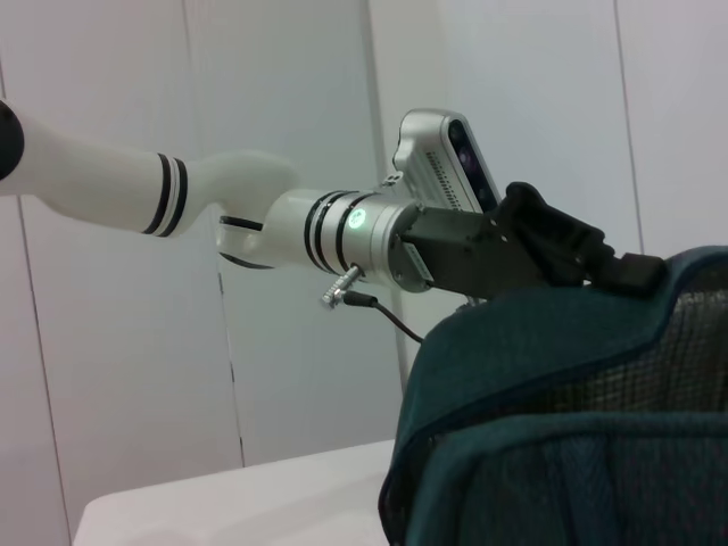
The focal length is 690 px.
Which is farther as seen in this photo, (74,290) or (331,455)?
(74,290)

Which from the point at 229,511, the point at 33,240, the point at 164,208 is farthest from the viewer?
the point at 33,240

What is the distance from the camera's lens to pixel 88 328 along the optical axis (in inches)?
54.74

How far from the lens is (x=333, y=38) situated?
1.463 metres

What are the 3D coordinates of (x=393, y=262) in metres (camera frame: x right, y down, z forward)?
(0.014, -0.009, 0.453)

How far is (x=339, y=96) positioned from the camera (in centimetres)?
146.9

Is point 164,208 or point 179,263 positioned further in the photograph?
point 179,263

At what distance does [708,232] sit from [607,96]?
0.635 feet

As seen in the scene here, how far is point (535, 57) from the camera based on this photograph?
86.5 centimetres

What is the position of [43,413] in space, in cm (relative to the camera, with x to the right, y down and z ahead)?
(-65.2, 27.4, 138.2)

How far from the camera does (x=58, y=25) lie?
1.361m

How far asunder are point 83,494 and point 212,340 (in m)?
0.395

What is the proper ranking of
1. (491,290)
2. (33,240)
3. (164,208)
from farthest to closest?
(33,240), (164,208), (491,290)

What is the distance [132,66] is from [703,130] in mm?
1123

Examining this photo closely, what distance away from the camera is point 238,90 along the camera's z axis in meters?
1.429

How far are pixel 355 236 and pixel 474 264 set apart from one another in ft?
0.327

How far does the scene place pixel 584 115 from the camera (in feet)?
2.596

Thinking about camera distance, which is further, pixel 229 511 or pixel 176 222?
pixel 229 511

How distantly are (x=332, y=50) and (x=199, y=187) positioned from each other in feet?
3.322

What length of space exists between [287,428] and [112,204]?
1048 millimetres

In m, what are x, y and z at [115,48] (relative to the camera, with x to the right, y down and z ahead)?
(-0.510, -0.453, 1.382)

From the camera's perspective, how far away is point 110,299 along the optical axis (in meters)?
1.396

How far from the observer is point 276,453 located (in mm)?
1470
